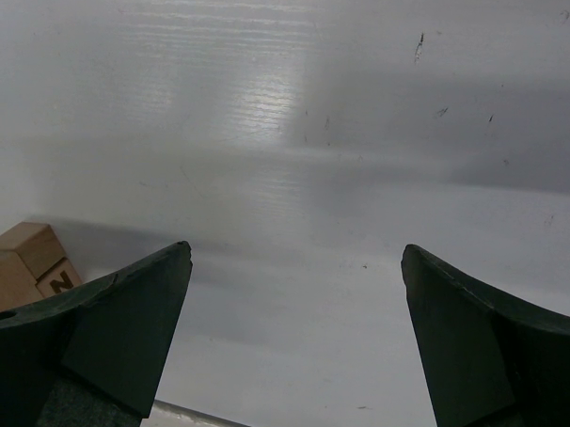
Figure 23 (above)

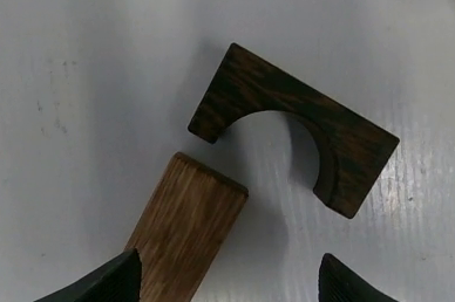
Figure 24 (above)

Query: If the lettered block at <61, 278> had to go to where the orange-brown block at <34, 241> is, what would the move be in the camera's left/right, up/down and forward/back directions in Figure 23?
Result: 4 millimeters to the left, then 32 millimeters up, then 24 millimeters back
